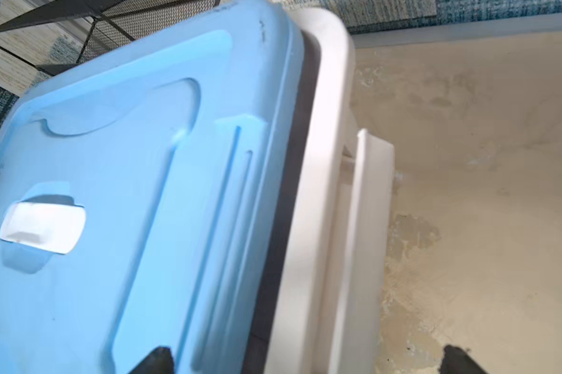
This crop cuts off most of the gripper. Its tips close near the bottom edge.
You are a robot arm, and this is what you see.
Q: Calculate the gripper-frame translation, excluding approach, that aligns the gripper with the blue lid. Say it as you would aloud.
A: Left by eight centimetres, up by four centimetres.
